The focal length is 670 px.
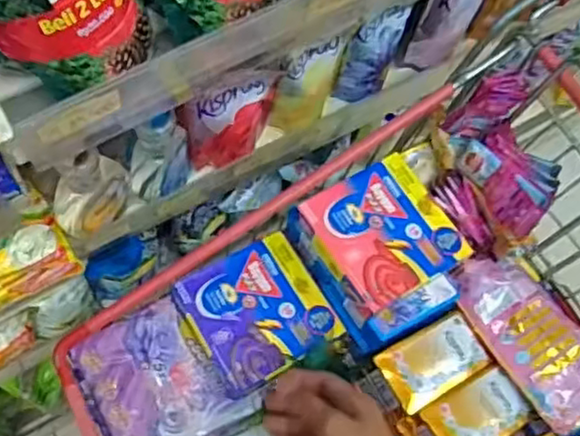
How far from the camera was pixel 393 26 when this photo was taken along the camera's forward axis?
770 mm

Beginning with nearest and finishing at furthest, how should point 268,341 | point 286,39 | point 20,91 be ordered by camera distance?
point 20,91, point 286,39, point 268,341

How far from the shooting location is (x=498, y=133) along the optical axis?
0.72 meters

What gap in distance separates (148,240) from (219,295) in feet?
0.74

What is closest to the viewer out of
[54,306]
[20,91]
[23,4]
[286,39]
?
[23,4]

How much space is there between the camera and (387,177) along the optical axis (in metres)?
0.73

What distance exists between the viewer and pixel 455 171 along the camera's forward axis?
29.59 inches

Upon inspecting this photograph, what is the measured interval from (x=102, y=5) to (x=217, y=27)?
98 millimetres

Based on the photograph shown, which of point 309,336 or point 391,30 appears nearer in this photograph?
point 309,336

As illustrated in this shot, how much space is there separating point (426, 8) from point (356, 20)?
0.12m

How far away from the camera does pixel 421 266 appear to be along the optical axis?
0.70 m

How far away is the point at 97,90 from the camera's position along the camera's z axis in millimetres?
500

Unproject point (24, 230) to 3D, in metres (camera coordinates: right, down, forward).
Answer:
(-0.286, 0.014, 0.706)

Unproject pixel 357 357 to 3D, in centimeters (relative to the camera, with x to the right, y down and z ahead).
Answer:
(7.0, 14.5, 70.3)

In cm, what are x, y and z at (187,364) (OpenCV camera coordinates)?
(-10.6, 15.1, 68.8)

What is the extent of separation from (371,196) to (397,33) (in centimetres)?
20.5

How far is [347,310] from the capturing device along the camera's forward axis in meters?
0.71

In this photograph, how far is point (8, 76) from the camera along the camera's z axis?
1.688 ft

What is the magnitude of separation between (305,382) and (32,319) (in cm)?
52.8

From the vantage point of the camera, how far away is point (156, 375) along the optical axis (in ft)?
2.23

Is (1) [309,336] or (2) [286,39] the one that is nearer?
(2) [286,39]

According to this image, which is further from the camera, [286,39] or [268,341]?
[268,341]

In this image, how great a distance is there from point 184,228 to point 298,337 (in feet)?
0.95
